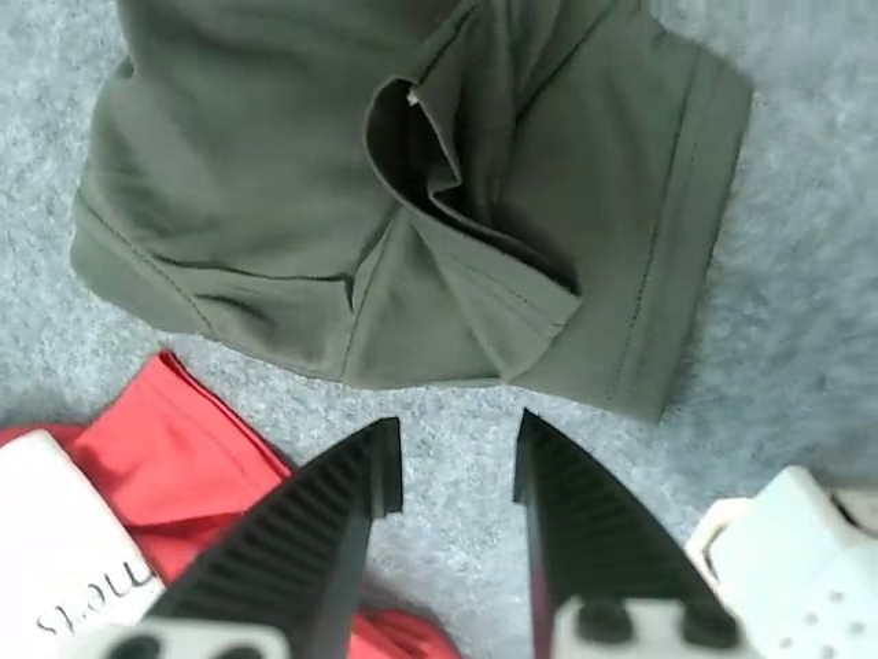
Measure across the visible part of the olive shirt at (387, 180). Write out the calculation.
Real span ≈ 21.1 cm
Opposite edges: (90, 147), (719, 218)
Span in the image = √((719 - 90)² + (218 - 147)²) = 633 px
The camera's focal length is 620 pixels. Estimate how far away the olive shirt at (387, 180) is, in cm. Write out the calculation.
Distance from the camera = focal length × real span / span in the image = 620 × 21.1 / 633 = 20.7 cm
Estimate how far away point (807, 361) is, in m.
0.20
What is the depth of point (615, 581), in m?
0.08
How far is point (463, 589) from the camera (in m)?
0.26
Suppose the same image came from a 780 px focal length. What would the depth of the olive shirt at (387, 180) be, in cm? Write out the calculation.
Distance from the camera = focal length × real span / span in the image = 780 × 21.1 / 633 = 26.0 cm
